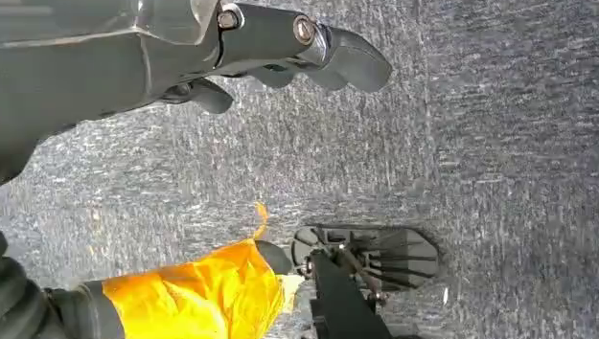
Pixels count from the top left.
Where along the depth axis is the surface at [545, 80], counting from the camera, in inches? roughly 21.7 in
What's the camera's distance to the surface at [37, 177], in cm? roughly 101.6 cm
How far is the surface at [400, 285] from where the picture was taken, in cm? roughly 63.5 cm
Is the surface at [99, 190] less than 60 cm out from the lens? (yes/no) no
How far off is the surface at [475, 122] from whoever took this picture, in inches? roughly 23.2 in
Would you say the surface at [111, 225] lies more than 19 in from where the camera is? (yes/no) yes
